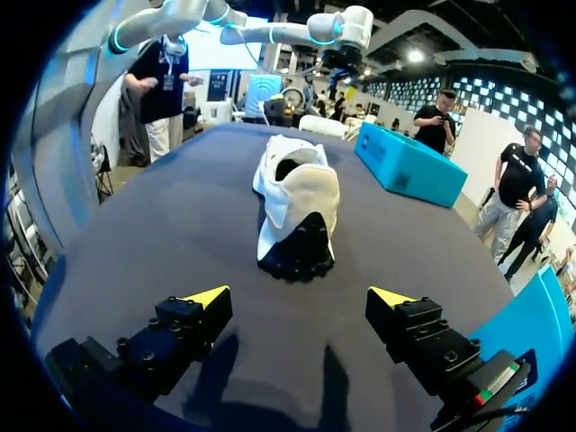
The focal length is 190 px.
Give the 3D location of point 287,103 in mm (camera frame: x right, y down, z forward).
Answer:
(-216, -2032, 2800)

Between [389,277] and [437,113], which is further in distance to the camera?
[437,113]

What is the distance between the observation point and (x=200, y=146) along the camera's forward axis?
1.665 ft

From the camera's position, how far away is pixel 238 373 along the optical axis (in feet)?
0.37

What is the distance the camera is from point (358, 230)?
30.3 cm

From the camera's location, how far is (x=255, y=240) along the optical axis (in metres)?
0.24

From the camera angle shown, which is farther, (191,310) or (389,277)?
(389,277)

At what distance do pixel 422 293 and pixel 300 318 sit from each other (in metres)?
0.18

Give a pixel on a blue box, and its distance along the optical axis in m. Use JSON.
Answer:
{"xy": [410, 165], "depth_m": 0.421}

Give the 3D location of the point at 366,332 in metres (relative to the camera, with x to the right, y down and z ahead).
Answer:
(0.070, 0.117, 0.165)

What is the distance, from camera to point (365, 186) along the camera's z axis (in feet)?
1.51

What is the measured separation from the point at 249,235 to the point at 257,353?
0.506ft

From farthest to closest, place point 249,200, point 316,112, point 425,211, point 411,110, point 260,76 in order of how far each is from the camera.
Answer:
point 411,110
point 316,112
point 260,76
point 425,211
point 249,200

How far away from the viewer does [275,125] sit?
2.52 m

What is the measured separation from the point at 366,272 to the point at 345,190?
0.23 metres

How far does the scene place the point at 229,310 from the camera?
112mm

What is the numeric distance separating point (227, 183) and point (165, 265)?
21.3 centimetres

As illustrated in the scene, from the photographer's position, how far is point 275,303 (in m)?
0.18
